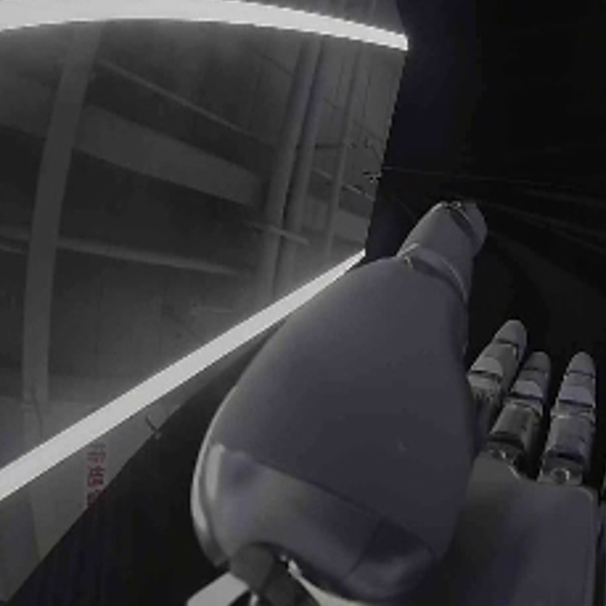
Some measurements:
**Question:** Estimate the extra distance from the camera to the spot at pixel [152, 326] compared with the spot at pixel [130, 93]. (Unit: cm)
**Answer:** 47

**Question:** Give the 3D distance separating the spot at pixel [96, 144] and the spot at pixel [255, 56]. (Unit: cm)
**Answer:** 121

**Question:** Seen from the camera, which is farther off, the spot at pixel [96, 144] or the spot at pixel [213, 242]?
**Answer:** spot at pixel [213, 242]

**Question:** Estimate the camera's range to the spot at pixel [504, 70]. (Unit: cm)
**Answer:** 111

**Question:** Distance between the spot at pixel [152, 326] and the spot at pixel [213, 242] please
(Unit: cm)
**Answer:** 61

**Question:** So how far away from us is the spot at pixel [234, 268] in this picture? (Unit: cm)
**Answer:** 261

